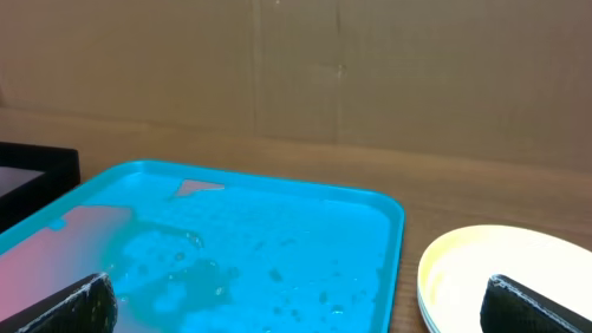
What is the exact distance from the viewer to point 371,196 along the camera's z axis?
1.522ft

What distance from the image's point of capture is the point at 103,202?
1.618 ft

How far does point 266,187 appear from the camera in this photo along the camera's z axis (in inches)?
20.04

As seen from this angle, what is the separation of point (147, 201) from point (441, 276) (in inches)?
14.11

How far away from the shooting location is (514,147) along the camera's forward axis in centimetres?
55.4

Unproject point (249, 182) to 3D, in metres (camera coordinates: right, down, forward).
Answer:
(-0.062, 0.021, 0.517)

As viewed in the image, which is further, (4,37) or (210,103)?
(4,37)

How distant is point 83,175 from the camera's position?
572 millimetres

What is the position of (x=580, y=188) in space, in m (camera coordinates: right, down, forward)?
(0.370, 0.028, 0.494)

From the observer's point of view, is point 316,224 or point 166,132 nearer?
point 316,224

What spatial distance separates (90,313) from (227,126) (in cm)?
64.1

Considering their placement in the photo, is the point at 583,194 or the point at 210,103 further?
the point at 210,103

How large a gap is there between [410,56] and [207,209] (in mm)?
358

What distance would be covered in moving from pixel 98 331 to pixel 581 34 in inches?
23.46

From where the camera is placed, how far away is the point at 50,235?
43.1 centimetres

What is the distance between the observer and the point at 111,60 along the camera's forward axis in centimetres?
74.3

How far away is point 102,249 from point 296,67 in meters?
0.387

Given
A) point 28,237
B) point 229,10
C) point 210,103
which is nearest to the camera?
point 28,237

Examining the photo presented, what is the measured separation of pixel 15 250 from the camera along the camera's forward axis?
1.340 feet

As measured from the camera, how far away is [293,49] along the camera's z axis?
609 mm

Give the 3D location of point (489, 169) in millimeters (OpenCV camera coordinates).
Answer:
(279, 4, 549)

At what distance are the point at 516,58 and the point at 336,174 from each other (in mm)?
290

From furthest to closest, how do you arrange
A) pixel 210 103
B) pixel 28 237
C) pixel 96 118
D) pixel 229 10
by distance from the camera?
pixel 96 118 → pixel 210 103 → pixel 229 10 → pixel 28 237
